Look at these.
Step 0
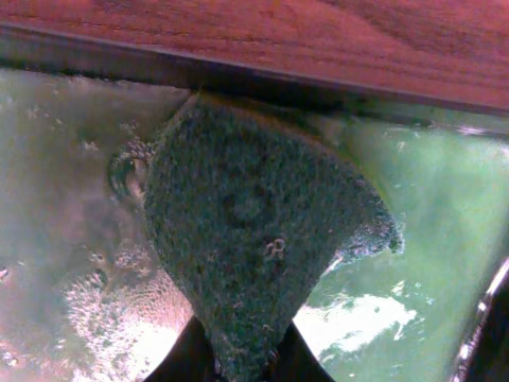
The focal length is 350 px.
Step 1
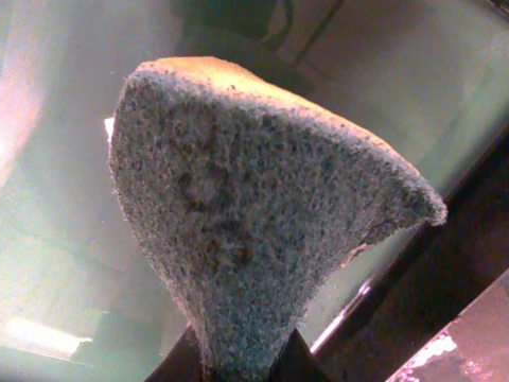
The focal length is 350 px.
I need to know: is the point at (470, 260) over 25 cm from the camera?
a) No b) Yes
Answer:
a) No
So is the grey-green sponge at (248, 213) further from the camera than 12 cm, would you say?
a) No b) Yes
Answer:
a) No
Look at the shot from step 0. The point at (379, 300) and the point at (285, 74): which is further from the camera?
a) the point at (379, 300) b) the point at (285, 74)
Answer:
a) the point at (379, 300)
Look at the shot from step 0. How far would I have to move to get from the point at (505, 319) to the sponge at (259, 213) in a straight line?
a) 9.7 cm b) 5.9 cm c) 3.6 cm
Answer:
a) 9.7 cm
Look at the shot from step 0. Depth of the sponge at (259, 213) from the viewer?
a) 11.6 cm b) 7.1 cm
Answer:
b) 7.1 cm
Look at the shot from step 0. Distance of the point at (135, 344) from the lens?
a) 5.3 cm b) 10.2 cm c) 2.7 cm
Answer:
b) 10.2 cm
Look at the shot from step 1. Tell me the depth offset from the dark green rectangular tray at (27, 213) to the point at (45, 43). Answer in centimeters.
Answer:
-2.6 cm
